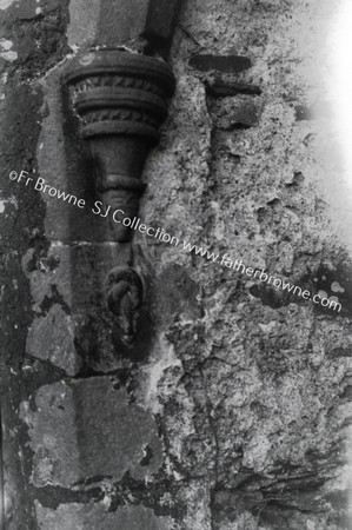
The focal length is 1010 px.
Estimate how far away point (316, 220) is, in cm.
221.6
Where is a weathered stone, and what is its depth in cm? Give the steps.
Location: (88, 434)
Edges: (26, 423), (160, 444)
Span in pixels = √((160 − 26)² + (444 − 423)²) = 136 px
Physical span ≈ 26.7 cm
Depth = focal length × physical span / span in pixels = 1010 × 26.7 / 136 = 198.3 cm
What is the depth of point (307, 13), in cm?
226.7
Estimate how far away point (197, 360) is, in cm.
209.0
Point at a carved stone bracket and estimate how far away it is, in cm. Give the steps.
Location: (121, 148)
Edges: (117, 50), (126, 344)
Span in pixels = √((126 − 117)² + (344 − 50)²) = 294 px
Physical span ≈ 58.6 cm
Depth = focal length × physical span / span in pixels = 1010 × 58.6 / 294 = 201.3 cm
